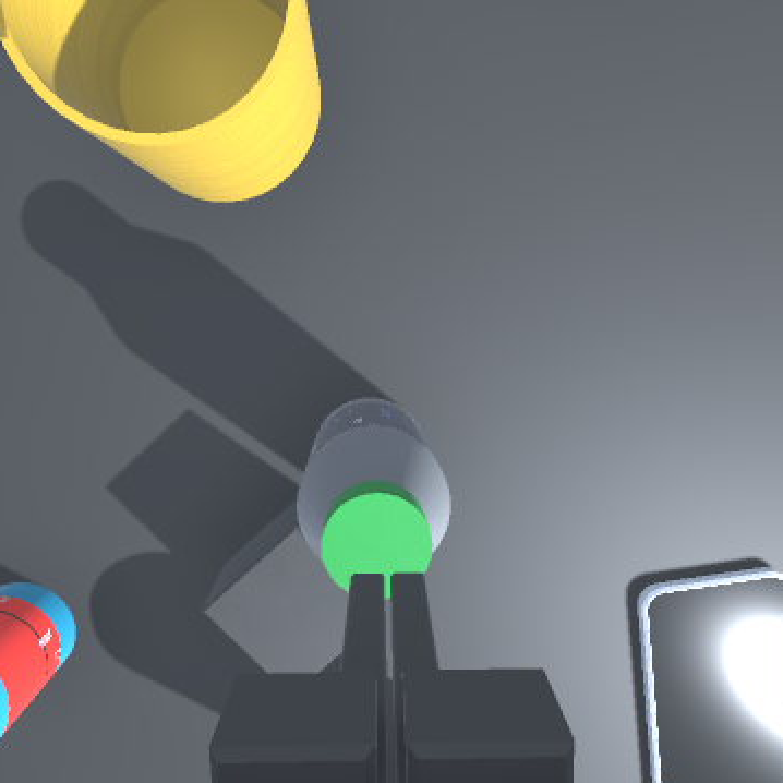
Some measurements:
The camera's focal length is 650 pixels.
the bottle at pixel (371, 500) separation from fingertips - 2.2 inches
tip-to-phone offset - 6.3 inches right; 4.9 inches down; 6.6 inches forward
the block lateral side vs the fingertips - left
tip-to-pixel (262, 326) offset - 2.1 inches left; 1.8 inches up; 6.8 inches forward
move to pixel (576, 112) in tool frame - 3.1 inches right; 5.2 inches up; 7.1 inches forward
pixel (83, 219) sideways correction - 4.9 inches left
